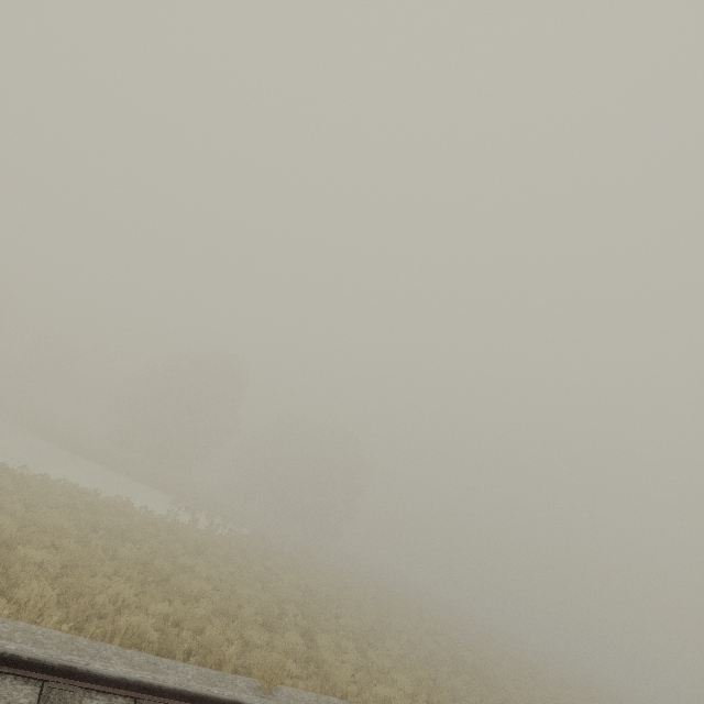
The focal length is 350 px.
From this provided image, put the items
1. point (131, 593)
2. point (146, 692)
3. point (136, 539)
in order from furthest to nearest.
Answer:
point (136, 539)
point (131, 593)
point (146, 692)

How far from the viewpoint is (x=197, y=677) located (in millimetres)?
6395

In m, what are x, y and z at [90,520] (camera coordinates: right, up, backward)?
(-9.48, -6.13, -12.77)

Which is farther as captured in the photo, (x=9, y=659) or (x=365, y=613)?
(x=365, y=613)

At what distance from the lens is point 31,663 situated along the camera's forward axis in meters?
4.45

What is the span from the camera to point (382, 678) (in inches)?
416

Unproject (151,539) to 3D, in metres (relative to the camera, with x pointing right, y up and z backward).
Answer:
(-8.13, -7.60, -14.26)

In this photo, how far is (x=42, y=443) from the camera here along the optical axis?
30125mm

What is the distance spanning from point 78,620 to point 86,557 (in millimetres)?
3068

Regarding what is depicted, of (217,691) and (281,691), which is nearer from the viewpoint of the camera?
(217,691)

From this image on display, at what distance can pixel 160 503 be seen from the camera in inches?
1144

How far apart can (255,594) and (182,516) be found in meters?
17.5

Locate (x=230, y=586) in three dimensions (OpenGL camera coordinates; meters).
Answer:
(-4.32, -8.36, -12.52)

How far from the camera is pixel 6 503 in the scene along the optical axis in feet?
34.2

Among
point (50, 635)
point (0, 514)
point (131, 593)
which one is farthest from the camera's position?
point (0, 514)

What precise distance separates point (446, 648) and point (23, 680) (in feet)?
75.1

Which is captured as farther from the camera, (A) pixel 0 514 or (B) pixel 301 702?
(A) pixel 0 514
